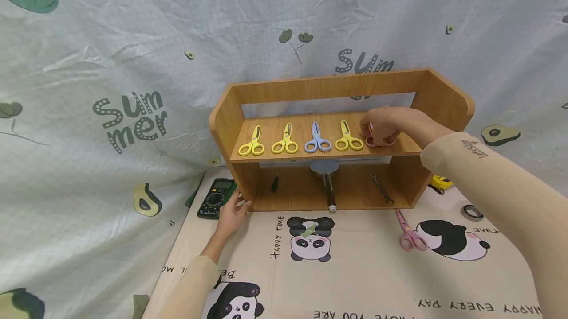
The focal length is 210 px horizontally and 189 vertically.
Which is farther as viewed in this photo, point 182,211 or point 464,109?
point 182,211

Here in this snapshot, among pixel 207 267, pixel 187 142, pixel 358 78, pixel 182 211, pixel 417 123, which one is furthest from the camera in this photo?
pixel 182 211

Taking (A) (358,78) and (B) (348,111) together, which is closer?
(A) (358,78)

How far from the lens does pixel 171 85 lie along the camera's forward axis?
0.479 metres

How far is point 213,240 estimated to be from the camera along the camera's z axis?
506mm

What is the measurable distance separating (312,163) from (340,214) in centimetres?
22.3

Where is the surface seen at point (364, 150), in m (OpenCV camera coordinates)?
(0.178, -0.024, 0.483)

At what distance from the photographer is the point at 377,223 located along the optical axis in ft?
2.010

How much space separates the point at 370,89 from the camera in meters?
0.548

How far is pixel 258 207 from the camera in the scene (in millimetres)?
678

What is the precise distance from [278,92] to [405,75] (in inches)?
12.56

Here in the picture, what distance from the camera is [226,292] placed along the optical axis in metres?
0.514

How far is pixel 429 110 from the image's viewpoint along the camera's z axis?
0.511m

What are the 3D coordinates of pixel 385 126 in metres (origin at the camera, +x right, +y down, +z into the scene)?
(0.177, -0.067, 0.380)

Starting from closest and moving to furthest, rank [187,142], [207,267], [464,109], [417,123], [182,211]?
[417,123], [464,109], [207,267], [187,142], [182,211]

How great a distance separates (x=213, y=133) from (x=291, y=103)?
279 millimetres

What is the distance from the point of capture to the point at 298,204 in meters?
0.673

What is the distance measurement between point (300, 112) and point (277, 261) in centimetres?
47.2

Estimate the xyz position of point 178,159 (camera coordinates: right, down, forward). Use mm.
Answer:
(-322, 0, 632)

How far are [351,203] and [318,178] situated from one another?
0.139 meters

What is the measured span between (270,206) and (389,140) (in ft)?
1.335

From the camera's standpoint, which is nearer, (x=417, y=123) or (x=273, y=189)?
(x=417, y=123)

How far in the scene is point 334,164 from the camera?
754 mm
